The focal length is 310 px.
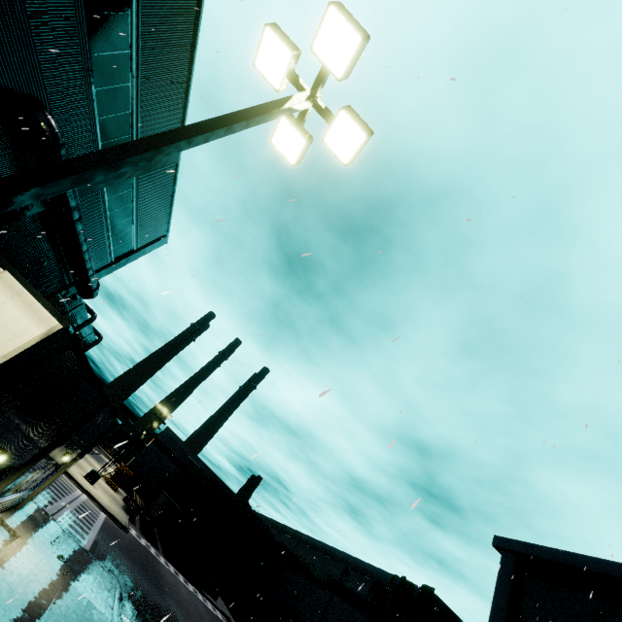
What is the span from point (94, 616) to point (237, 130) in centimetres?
1770

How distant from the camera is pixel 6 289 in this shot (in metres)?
3.86

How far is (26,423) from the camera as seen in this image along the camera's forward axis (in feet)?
21.5

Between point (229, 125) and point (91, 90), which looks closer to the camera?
point (229, 125)

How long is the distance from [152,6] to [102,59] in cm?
233

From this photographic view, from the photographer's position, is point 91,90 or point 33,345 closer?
point 33,345

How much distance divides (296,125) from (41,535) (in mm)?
19673

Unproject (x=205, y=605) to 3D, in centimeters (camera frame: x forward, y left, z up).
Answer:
(3108, 1054, -2948)

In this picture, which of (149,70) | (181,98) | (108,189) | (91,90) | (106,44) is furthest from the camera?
(108,189)

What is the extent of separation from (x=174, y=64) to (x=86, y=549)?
24.1 meters

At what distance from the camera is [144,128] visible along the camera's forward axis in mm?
13570

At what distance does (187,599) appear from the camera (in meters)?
27.3

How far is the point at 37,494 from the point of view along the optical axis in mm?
14539

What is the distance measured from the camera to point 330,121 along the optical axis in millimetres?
5387

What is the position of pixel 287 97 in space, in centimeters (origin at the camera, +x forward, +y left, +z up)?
(492, 38, 338)

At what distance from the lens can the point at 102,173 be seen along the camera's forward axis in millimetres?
3150

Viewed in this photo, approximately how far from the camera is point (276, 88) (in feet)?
18.3

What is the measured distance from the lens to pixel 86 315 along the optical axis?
197 feet

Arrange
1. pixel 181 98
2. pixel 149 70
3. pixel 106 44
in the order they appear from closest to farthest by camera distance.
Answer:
pixel 106 44, pixel 149 70, pixel 181 98

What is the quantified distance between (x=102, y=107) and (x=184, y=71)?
3.63m

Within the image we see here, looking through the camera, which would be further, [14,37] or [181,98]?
[181,98]

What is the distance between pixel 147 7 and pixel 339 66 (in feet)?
31.6

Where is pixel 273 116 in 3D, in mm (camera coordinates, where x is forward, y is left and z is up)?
(4738, 570, 2969)
